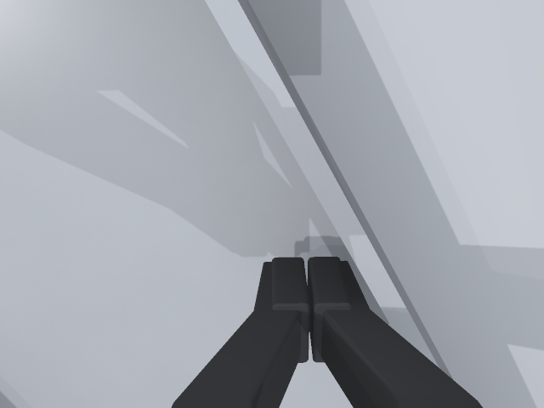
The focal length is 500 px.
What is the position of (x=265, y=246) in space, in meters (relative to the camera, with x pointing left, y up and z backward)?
(0.002, -0.012, -0.139)

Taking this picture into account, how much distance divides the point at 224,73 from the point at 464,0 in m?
0.058

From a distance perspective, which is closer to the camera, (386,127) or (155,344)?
(386,127)

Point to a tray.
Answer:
(106, 201)

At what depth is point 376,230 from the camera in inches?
5.55

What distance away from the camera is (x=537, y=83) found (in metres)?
0.125

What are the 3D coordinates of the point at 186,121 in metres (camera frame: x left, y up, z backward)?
(0.021, 0.021, -0.125)

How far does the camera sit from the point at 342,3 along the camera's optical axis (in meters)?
0.118

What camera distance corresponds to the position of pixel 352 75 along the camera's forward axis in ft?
0.407

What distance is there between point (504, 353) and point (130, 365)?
0.382 feet

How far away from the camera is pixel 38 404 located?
0.162 m

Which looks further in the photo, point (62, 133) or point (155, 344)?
point (155, 344)

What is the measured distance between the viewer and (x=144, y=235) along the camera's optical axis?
13.8 centimetres

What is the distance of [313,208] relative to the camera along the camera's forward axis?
13.5 centimetres

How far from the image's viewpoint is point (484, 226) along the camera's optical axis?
14.1cm

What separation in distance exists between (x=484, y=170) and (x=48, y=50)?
11.4 centimetres
